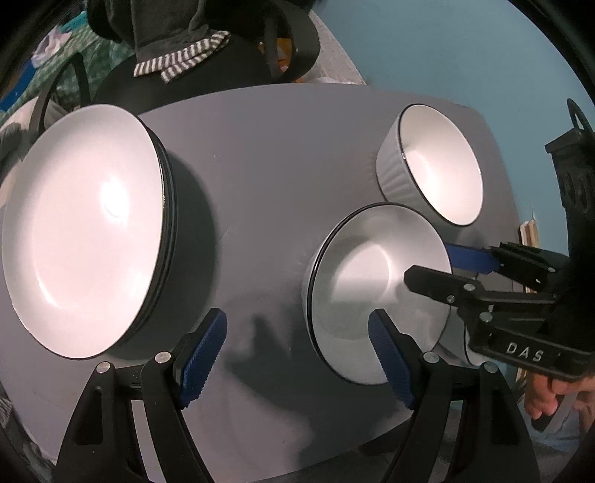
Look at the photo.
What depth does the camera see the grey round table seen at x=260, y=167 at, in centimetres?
Somewhere near 17.9 centimetres.

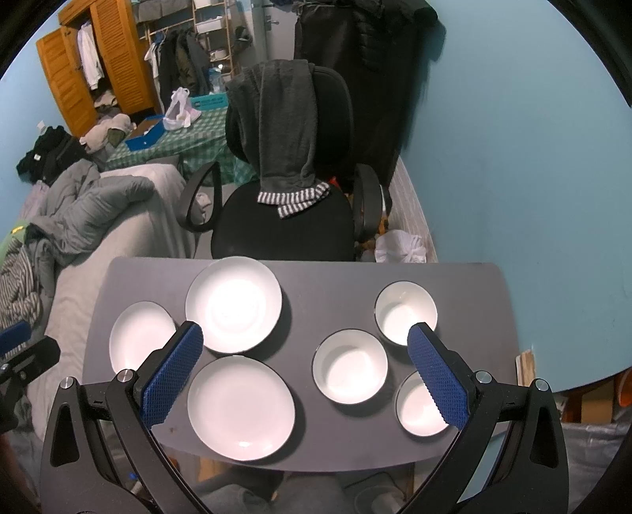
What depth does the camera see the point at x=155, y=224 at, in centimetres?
Somewhere near 93.0 centimetres.

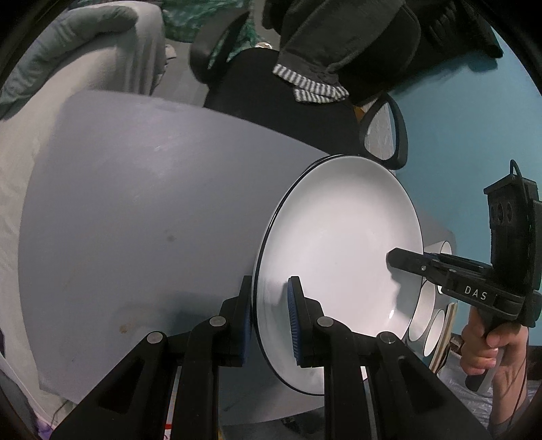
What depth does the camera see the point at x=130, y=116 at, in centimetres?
Somewhere near 15.3 centimetres.

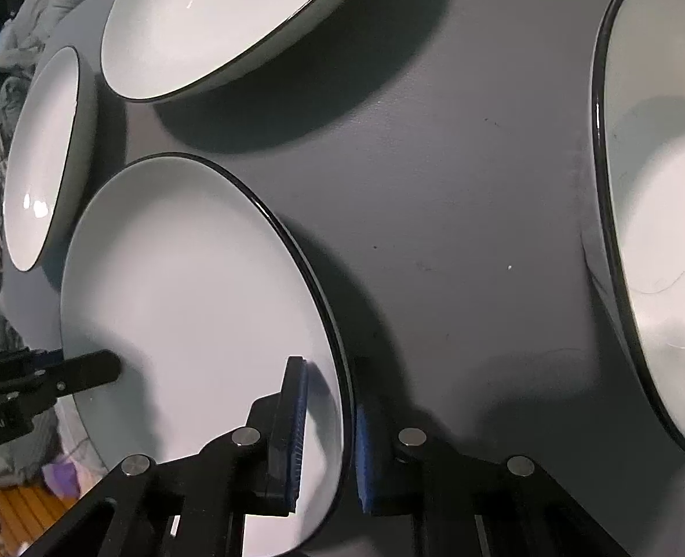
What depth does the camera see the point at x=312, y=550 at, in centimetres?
Somewhere near 13.1 centimetres.

